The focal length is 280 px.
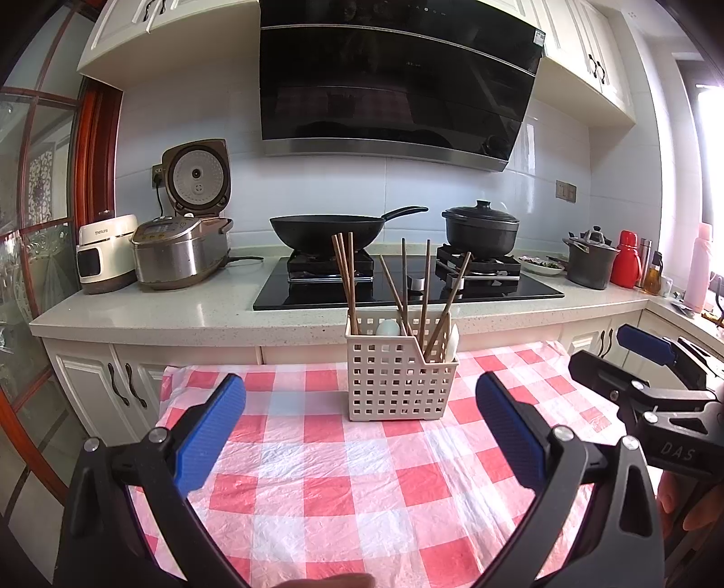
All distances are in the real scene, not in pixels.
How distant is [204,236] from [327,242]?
0.348m

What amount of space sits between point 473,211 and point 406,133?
1.150ft

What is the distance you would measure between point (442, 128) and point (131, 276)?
1.127m

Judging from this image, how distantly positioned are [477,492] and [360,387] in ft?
0.685

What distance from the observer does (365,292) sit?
0.629 meters

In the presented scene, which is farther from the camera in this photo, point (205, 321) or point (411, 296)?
point (411, 296)

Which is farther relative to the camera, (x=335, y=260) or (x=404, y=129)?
(x=404, y=129)

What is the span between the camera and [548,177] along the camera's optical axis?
1054 millimetres

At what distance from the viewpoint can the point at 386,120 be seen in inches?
30.15

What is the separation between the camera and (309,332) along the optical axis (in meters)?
0.475

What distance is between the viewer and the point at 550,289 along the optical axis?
0.679 meters

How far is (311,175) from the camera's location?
36.62 inches

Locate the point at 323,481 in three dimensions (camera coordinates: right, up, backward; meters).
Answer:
(-0.044, -0.220, -0.280)

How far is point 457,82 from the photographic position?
0.659m

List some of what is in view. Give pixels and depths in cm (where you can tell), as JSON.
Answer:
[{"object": "speckled countertop", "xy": [180, 308], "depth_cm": 52.4}, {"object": "dark range hood", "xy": [398, 86], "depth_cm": 67.2}, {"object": "open rice cooker", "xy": [185, 253], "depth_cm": 61.1}, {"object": "black hob", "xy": [407, 289]}, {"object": "wok", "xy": [326, 228], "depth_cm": 61.1}, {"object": "perforated white utensil basket", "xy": [396, 380], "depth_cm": 35.2}]

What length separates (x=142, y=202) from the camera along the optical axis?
0.840 meters

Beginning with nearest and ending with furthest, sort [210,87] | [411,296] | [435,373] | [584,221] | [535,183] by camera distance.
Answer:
[435,373]
[411,296]
[210,87]
[535,183]
[584,221]

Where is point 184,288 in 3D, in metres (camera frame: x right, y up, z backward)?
(-0.470, 0.024, -0.641)
